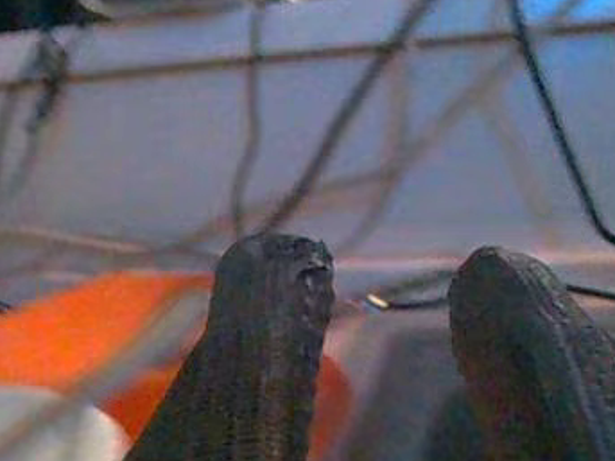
Tell me the distance from the camera to the spot at <176, 26>. (in mm)
552 millimetres, roughly.
How far off is the spot at <2, 135> from whoever took this picture? (in mm)
620 millimetres, roughly.
Camera-wise, the spot at <4, 282> or the spot at <524, 219>, which is closer?
The closer one is the spot at <524, 219>.
Has the spot at <389, 321> got more than 290 millimetres of space between it and the camera? Yes or no?
yes
Measure the straight-line distance from the spot at <524, 219> to the spot at <350, 216>. (in mm)
Roughly 129 millimetres.
Could you estimate how far the spot at <506, 63> is from the camera? (in mm)
That's 500 millimetres.
What is the true 3D distance from the spot at <389, 321> to the spot at <176, 26>? (in mm)
Around 275 millimetres.
is the camera less than 760 millimetres away from the spot at <350, 216>
Yes or no?
yes
